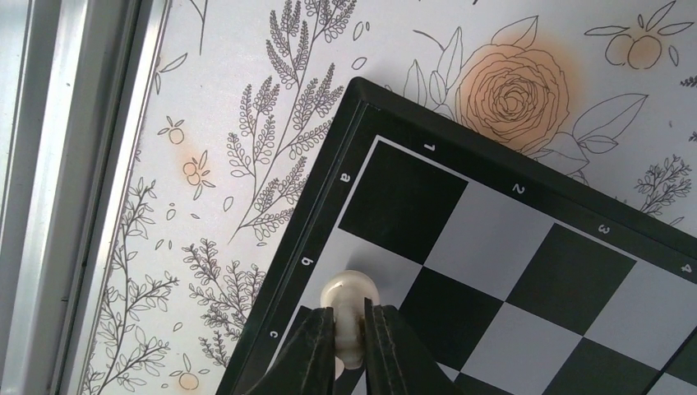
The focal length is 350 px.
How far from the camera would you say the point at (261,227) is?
About 13.6 cm.
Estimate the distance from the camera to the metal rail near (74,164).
Around 12.9 cm.
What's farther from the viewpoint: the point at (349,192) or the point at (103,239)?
Farther: the point at (103,239)
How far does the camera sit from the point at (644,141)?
Somewhere near 12.1 cm.
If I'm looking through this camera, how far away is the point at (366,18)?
About 11.6 cm from the camera.
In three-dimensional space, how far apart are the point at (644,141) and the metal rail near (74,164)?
Somewhere around 20.5 cm.
